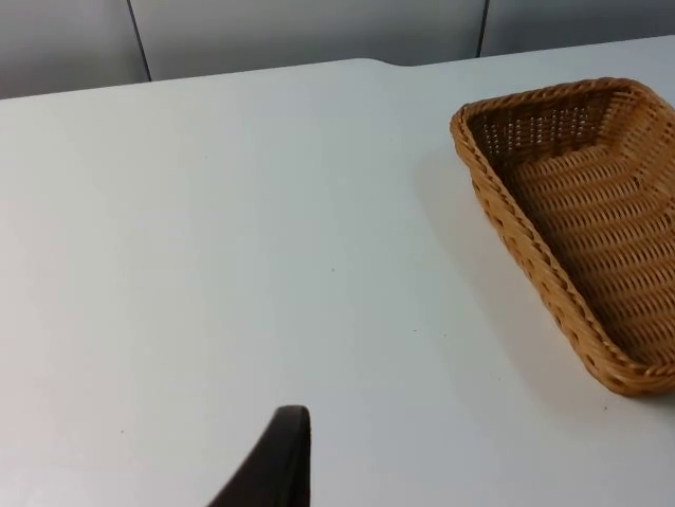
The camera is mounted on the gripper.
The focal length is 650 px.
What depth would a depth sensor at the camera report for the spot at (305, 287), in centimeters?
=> 54.1cm
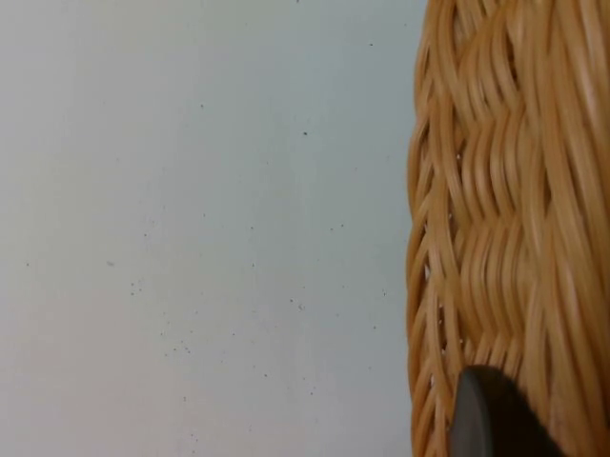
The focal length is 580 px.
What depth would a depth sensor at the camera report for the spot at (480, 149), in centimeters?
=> 11.6cm
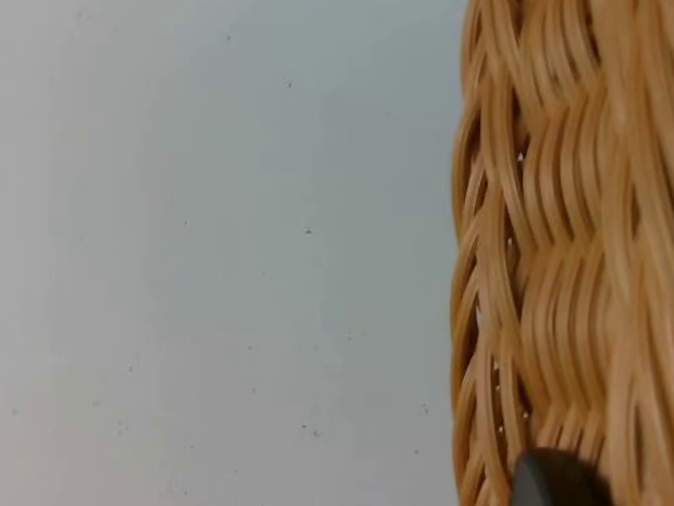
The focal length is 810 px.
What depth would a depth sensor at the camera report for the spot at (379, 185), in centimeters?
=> 33.2cm
